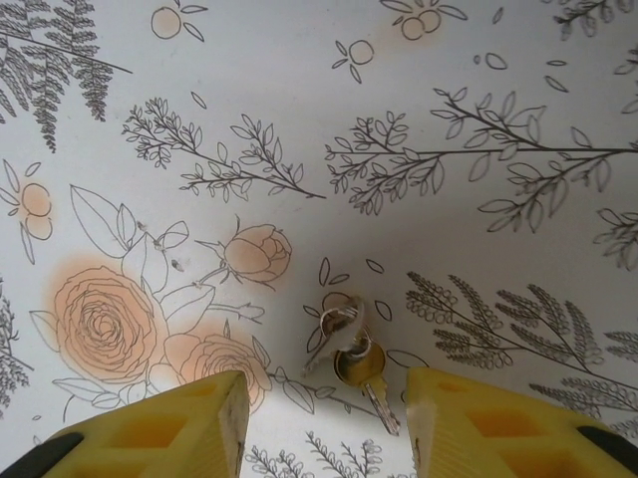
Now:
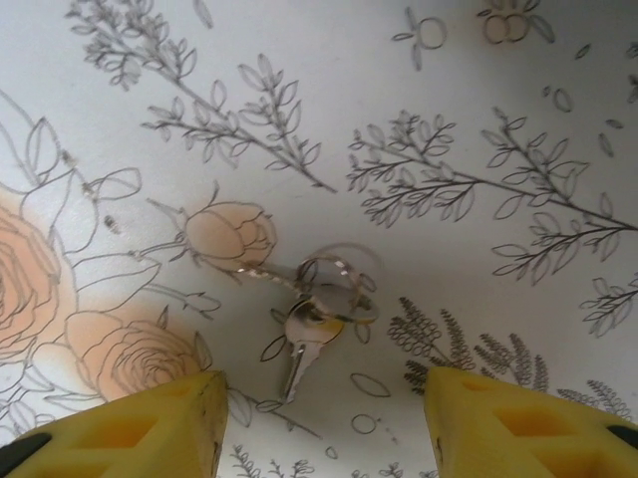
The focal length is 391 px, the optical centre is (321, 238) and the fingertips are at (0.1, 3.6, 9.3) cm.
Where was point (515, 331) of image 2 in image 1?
[532, 281]
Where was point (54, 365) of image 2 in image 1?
[163, 381]
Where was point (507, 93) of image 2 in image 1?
[441, 73]
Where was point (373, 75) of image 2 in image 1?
[326, 99]
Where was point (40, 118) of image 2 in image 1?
[120, 204]
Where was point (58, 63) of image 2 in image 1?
[123, 164]
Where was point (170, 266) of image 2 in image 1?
[222, 287]
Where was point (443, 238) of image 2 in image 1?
[428, 211]
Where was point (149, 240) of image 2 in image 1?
[202, 271]
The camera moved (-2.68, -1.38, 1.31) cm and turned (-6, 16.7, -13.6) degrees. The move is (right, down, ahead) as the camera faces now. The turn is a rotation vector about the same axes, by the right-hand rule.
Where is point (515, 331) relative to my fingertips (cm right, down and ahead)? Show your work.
In image 1: (532, 281)
Lens distortion: small
With the camera's turn undone = (532, 281) rotated by (6, -16.7, 13.6) degrees = (392, 268)
Parallax in x = 392 - 515 = -123 px
Pixels from centre = 392 - 321 = 71 px
Depth = (focal length · move right - pixels from centre · move ahead) / parallax = (391 · (-2.68) - 71 · 1.31) / (-123) = (-1047.88 - 93.01) / (-123) = -1140.89 / (-123) = 9.3 cm
Right of the camera = (x - centre x) · depth / focal length = (515 - 321) · 9.3 / 391 = 4.6 cm
Down from the camera = (y - centre y) · depth / focal length = (331 - 238) · 9.3 / 391 = 2.2 cm
From the fingertips = (right, down, depth) - fingertips = (4.6, 2.2, 9.3) - (0.1, 3.6, 9.3) = (4.5, -1.4, 0.0) cm
Between the fingers? maybe
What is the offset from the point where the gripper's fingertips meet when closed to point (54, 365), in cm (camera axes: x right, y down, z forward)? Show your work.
In image 1: (163, 381)
Lens distortion: small
With the camera's turn undone = (163, 381) rotated by (6, -16.7, 13.6) degrees = (-15, 297)
Parallax in x = -15 - 54 = -69 px
Pixels from centre = -15 - 321 = -336 px
Depth = (focal length · move right - pixels from centre · move ahead) / parallax = (391 · (-2.68) - (-336) · 1.31) / (-69) = (-1047.88 - (-440.16)) / (-69) = -607.72 / (-69) = 8.8 cm
Right of the camera = (x - centre x) · depth / focal length = (54 - 321) · 8.8 / 391 = -6.0 cm
Down from the camera = (y - centre y) · depth / focal length = (365 - 238) · 8.8 / 391 = 2.9 cm
From the fingertips = (right, down, depth) - fingertips = (-6.0, 2.9, 8.8) - (0.1, 3.6, 9.3) = (-6.1, -0.7, -0.5) cm
Between the fingers? no
